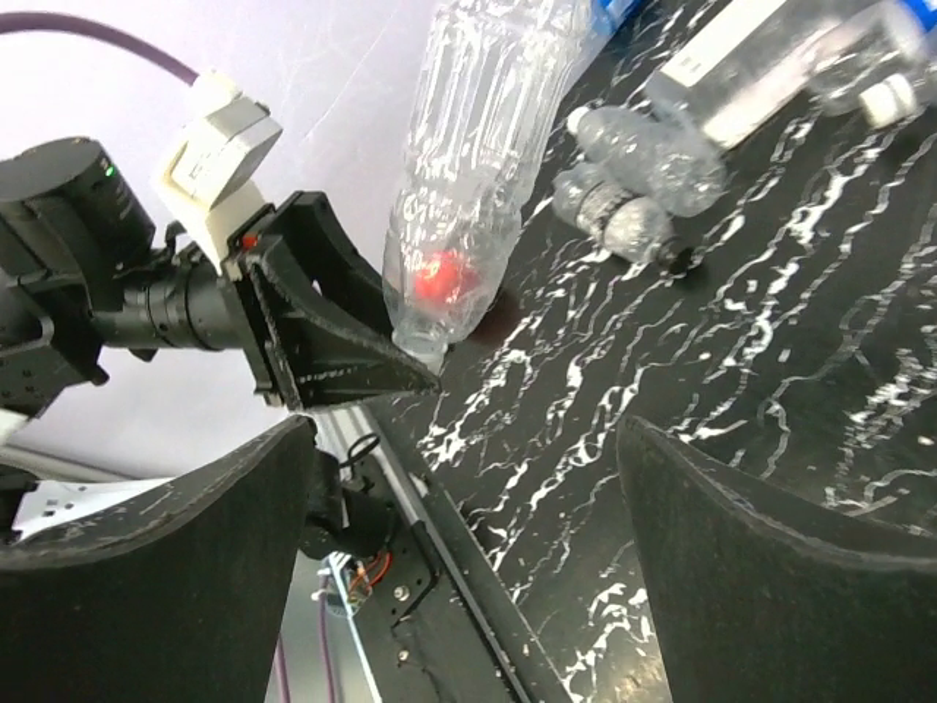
If someone meant to list the bottle seen at x=655, y=160 and the white cap seen at x=889, y=101 from left to right but mistakenly went right to left, which would they name first, the bottle seen at x=655, y=160 or the white cap seen at x=889, y=101?
[A] the bottle
[B] the white cap
[B]

Leave the rightmost of the two items and take the other. Which one gets taken, the white cap seen at x=889, y=101 or the bottle seen at x=655, y=160?
[A] the white cap
[B] the bottle
[B]

